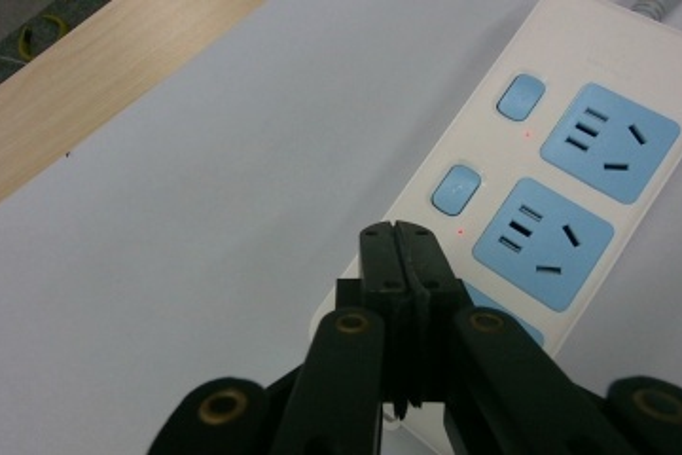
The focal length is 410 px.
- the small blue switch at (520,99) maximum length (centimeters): 1.9
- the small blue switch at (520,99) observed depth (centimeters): 14.8
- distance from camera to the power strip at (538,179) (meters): 0.140
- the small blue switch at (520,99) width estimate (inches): 0.5
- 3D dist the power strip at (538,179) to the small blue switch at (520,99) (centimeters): 3.1
